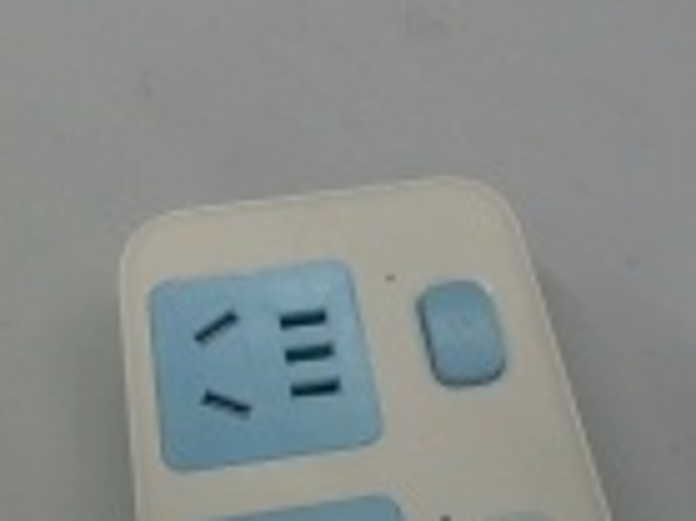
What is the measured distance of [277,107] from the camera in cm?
23.9

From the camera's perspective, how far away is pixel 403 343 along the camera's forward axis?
17.7 cm

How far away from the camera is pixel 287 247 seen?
7.30 inches

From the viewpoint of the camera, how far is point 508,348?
0.18 meters

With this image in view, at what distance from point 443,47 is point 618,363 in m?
0.08

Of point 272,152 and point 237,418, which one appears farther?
point 272,152

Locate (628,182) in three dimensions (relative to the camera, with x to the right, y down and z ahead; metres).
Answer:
(0.059, -0.016, 0.230)

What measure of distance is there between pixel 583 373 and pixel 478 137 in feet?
0.19

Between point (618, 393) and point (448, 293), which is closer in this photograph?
point (448, 293)

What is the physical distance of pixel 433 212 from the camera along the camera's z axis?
190 mm

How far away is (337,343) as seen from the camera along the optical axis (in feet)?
0.58

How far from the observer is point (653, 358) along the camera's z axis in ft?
0.69

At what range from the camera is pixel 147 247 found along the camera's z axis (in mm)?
185

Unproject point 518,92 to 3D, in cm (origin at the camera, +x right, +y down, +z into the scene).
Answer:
(3.8, -3.7, 24.3)

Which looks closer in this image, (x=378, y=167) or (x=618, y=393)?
(x=618, y=393)

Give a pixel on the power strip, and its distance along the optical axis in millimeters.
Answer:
[393,513], 162 millimeters

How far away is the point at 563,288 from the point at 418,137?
0.05 metres

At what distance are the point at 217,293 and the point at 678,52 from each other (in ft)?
0.43
